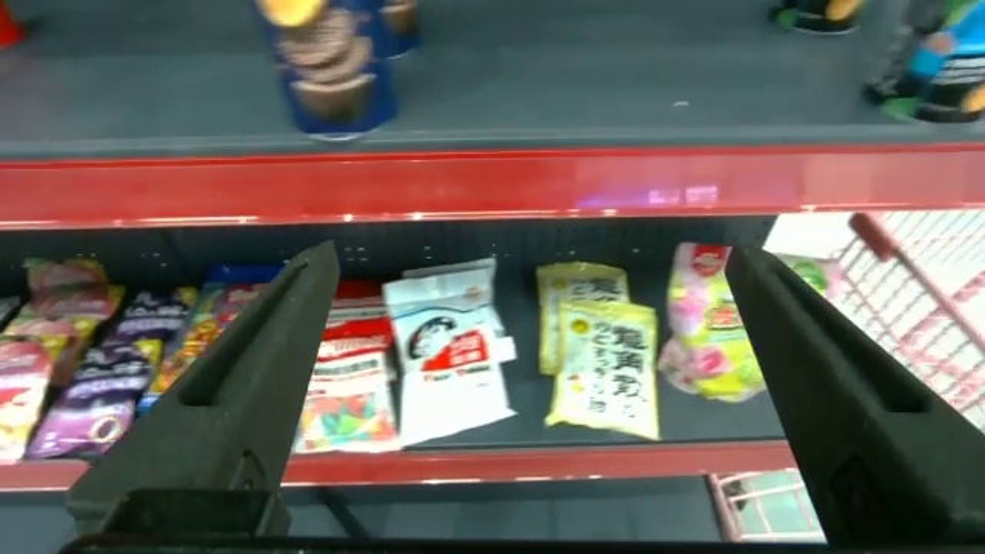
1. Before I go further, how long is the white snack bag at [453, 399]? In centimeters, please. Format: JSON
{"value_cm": 20.7}
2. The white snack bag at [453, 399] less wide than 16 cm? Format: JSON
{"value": true}
